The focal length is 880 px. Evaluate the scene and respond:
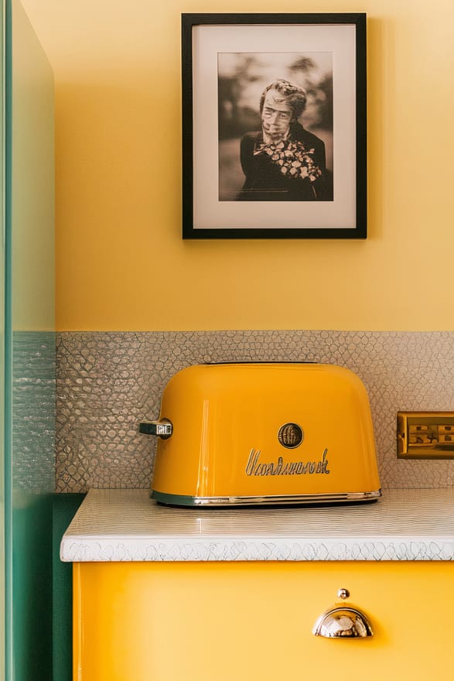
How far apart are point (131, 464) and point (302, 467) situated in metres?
0.38

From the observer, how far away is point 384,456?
1.68 meters

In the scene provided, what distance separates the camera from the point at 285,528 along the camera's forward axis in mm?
1276

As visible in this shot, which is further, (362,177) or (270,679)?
(362,177)

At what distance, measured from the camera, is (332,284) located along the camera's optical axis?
5.50 ft

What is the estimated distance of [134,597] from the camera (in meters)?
1.22

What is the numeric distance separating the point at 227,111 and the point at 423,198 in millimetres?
408

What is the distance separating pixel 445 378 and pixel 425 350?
0.06m

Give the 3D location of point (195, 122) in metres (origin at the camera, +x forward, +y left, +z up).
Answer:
(1.65, 0.06, 0.41)

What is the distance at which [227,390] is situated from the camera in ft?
4.61

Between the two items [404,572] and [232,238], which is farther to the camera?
[232,238]

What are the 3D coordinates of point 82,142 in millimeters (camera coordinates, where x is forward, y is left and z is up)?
(1653, 274, 376)

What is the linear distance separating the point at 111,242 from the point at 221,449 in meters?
0.49

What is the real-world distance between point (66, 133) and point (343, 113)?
0.53 m

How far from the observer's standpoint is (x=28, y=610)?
4.25 feet

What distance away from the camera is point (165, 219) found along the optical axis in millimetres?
1663

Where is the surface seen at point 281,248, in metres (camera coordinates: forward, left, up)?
(1.67, -0.10, 0.17)

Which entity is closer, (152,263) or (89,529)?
(89,529)

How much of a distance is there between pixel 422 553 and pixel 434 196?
75cm

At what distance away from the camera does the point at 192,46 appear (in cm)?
164

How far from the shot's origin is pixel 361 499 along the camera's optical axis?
1463 mm
